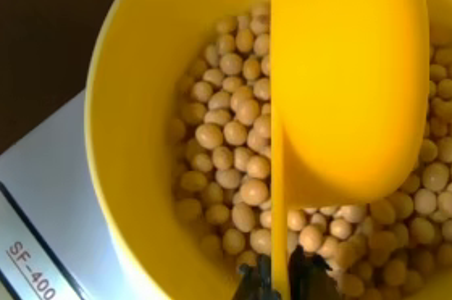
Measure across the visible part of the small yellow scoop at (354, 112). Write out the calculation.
Actual span ≈ 2.9 cm
Edges: (273, 112), (425, 112)
Apparent span = 425 - 273 = 152 px
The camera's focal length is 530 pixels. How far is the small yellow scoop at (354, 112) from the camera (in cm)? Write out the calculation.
Distance from the camera = focal length · actual span / apparent span = 530 · 2.9 / 152 = 10.1 cm
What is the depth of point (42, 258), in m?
0.169
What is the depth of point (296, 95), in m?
0.092
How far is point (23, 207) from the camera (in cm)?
17.3
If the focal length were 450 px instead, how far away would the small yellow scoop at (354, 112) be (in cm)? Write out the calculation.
Distance from the camera = focal length · actual span / apparent span = 450 · 2.9 / 152 = 8.6 cm
